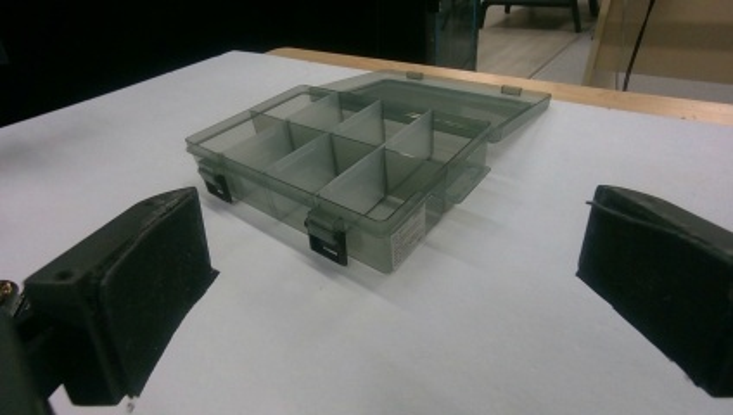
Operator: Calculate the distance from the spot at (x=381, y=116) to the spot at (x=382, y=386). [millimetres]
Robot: 219 millimetres
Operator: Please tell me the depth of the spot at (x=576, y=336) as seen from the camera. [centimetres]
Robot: 17.2 centimetres
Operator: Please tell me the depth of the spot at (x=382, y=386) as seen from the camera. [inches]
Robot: 6.5 inches
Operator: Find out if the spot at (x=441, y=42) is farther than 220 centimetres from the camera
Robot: Nope
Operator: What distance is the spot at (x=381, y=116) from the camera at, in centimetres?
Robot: 31.9 centimetres
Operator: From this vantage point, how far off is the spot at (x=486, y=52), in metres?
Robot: 2.595 metres
